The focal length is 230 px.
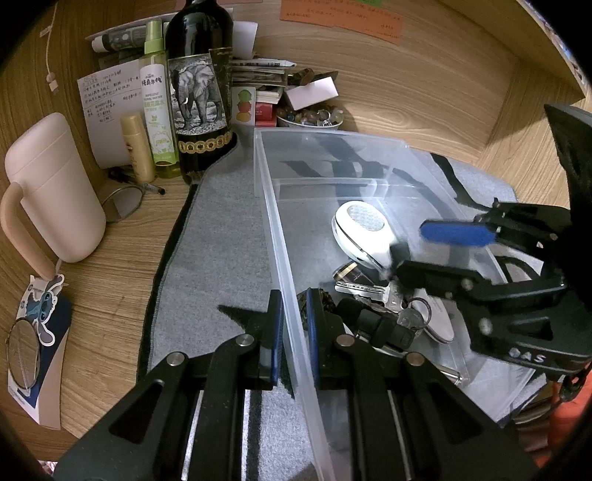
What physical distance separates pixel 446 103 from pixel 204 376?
543 mm

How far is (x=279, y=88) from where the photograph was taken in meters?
0.253

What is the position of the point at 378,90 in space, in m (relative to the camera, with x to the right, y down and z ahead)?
(0.152, -0.275, 0.328)

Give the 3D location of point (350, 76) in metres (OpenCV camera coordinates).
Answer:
(0.097, -0.288, 0.310)

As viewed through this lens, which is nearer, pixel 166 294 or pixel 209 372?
pixel 209 372

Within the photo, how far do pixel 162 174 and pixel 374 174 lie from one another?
10.63 inches

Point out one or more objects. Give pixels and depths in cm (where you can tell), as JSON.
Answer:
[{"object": "dark elephant-label bottle", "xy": [200, 92], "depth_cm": 16.9}, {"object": "round mirror", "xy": [22, 355]}, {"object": "pink jug", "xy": [56, 185]}, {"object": "green spray bottle", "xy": [157, 103], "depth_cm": 19.0}, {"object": "clear plastic bin", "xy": [281, 236]}]

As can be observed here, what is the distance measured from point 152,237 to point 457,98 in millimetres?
578

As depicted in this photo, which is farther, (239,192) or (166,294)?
(239,192)

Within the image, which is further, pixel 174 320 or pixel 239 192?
pixel 239 192

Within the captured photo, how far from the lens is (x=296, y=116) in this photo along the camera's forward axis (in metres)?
0.296

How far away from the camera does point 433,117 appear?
0.355 m

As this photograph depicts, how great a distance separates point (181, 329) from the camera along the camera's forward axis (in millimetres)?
145

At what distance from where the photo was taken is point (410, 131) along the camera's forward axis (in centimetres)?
38.8

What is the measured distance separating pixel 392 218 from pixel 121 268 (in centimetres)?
29.4

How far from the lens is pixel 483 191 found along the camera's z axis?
326 millimetres

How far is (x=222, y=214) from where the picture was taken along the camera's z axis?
0.700 ft

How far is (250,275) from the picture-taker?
0.179 meters
